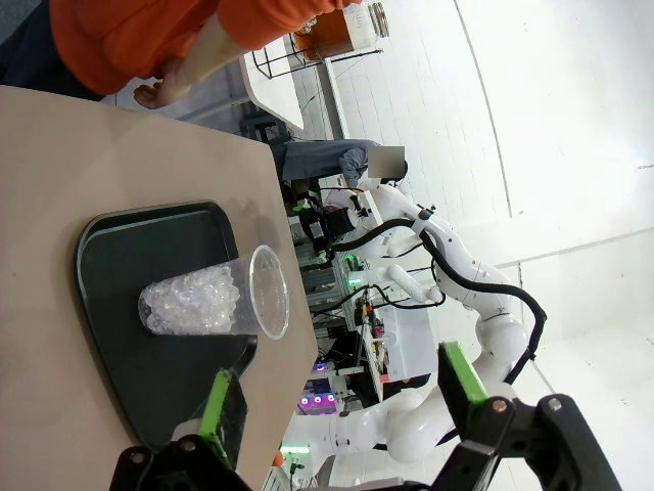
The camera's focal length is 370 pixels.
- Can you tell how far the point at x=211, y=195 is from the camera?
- Approx. 56 cm.
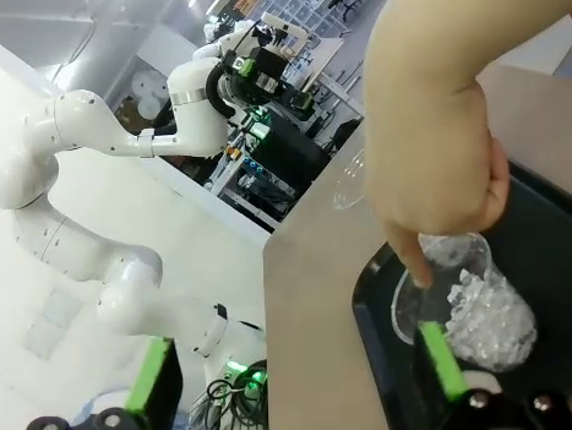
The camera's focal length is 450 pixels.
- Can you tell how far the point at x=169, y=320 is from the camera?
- Approx. 87 cm.
